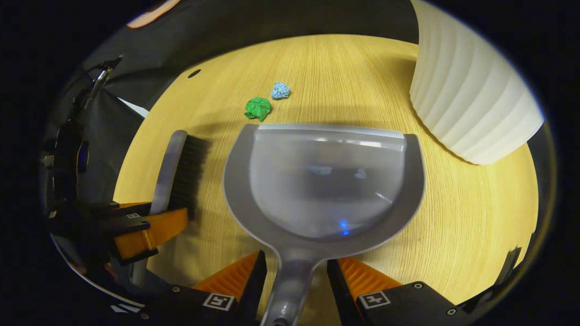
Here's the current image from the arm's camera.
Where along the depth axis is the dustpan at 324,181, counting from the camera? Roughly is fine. ~17 cm
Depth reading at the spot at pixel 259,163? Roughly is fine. ~20 cm
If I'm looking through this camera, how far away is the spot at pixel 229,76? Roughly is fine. ~37 cm
